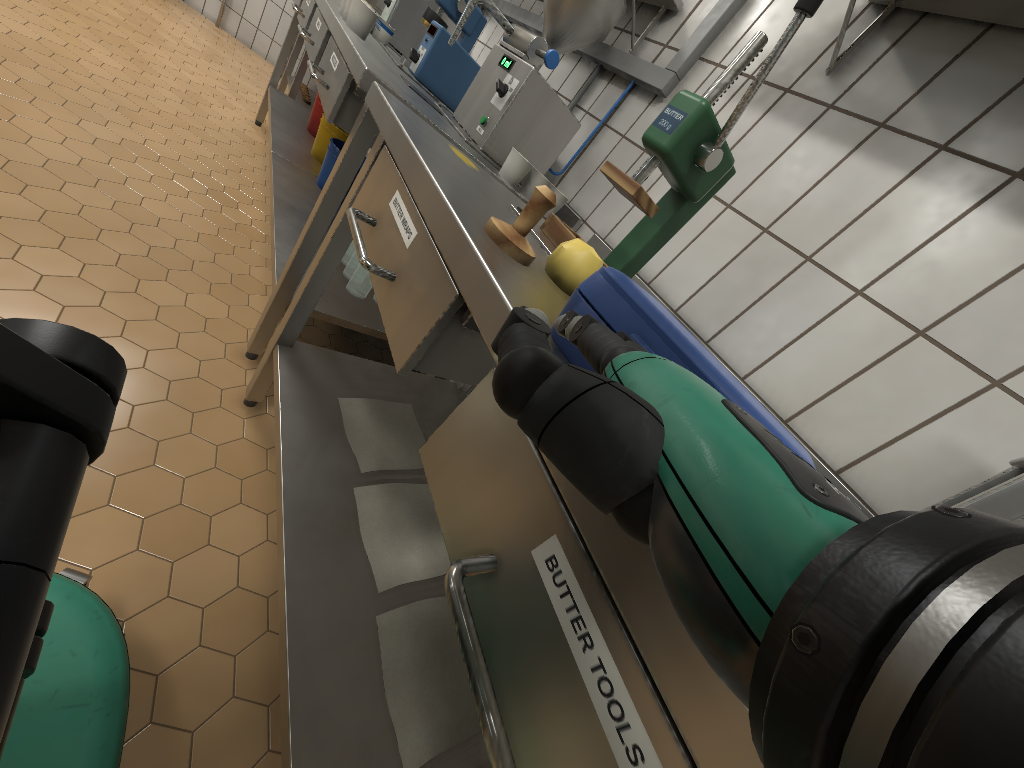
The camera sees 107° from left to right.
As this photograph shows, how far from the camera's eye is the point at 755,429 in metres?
0.092

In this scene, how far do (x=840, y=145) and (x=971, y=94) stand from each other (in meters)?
0.173

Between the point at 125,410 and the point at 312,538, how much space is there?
0.580 meters

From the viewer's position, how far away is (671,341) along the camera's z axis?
251mm

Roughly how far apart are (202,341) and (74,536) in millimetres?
594

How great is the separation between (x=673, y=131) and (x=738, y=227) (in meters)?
0.396

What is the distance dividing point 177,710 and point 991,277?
147.4 cm

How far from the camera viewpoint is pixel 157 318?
106.0cm

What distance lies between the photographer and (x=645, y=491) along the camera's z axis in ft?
0.296

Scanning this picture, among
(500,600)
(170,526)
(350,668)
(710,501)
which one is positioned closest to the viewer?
(710,501)

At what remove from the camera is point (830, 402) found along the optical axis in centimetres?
70.5

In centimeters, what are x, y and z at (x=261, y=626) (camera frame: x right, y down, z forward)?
(-49.8, 48.2, 75.9)

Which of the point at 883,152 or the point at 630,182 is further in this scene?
the point at 883,152

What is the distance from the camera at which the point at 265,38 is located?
337.6 cm

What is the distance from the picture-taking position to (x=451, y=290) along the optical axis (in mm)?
384

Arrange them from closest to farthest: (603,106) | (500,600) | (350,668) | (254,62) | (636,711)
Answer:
(636,711) < (500,600) < (350,668) < (603,106) < (254,62)

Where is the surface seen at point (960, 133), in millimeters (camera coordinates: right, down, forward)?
(777, -434, 661)

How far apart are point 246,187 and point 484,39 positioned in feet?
4.547

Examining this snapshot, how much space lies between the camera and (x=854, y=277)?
71.9cm

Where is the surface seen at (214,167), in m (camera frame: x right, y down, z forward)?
(-1.364, -0.993, 1.750)

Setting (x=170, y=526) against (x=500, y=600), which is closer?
(x=500, y=600)

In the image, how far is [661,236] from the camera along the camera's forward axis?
2.456 ft

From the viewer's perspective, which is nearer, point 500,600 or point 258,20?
point 500,600
